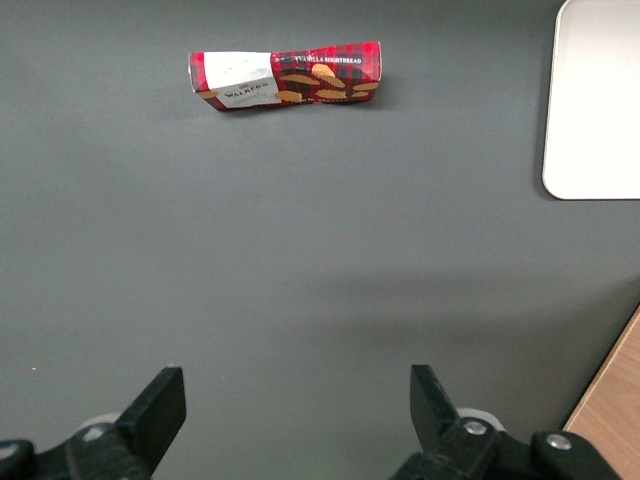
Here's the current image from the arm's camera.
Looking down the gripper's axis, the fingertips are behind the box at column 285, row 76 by 30.3 centimetres.
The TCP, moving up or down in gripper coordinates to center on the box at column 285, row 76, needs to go 19.3 centimetres up.
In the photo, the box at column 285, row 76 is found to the left of the gripper.
